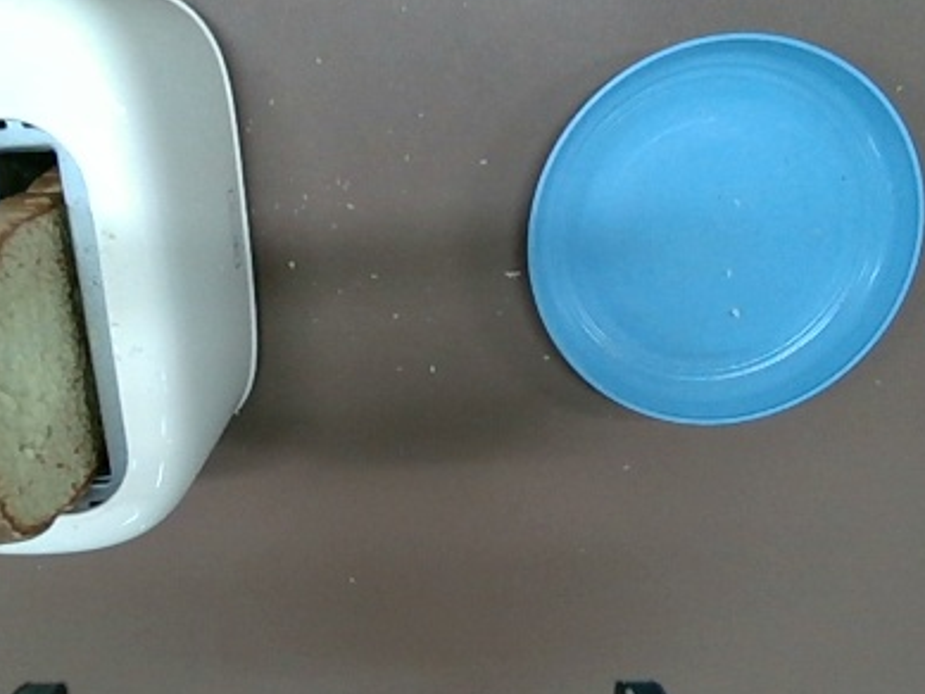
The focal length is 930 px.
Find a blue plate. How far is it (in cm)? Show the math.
Location: (728, 226)
Endpoints: (579, 374), (872, 82)
Apparent size = sqrt((872 - 579)^2 + (374 - 82)^2) = 414 px
Real size ≈ 20.0 cm
Depth = focal length * real size / apparent size = 930 * 20.0 / 414 = 44.9 cm
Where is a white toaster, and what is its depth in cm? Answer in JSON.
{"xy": [170, 129], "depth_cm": 34.6}
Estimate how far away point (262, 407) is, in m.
0.517
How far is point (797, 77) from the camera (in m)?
0.448
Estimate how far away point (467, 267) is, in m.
0.492
